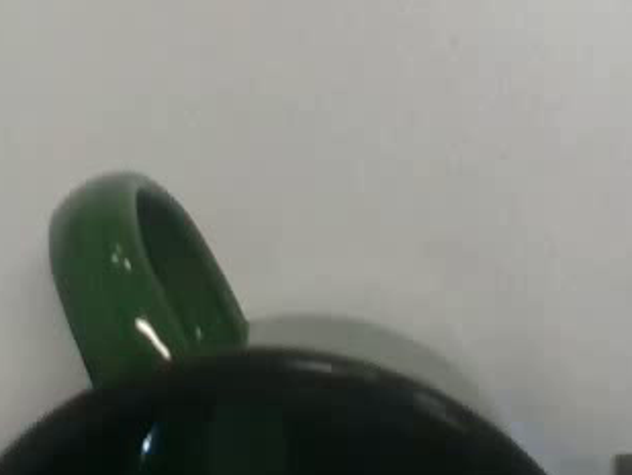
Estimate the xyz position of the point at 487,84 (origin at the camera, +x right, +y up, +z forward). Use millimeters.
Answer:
(30, 26, 216)

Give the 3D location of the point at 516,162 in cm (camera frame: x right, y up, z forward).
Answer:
(3.5, 1.3, 21.7)

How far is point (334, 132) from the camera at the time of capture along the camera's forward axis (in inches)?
8.60

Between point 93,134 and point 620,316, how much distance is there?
99 millimetres

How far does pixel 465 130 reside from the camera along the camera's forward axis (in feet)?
0.713

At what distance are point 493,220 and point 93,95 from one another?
7.4 cm

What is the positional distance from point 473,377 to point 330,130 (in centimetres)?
5.1

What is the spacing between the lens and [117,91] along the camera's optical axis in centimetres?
22.0

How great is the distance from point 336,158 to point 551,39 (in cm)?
4.1

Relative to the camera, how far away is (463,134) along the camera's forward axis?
8.56 inches

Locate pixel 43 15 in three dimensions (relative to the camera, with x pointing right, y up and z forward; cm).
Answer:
(-4.8, 3.9, 22.0)

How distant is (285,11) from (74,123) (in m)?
0.042

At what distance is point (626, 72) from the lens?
0.215 m

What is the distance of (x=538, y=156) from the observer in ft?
0.712

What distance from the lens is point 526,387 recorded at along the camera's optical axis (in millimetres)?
221

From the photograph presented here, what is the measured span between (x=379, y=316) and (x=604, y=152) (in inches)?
1.88

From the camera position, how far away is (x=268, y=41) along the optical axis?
218mm

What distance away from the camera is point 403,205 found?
0.719 ft
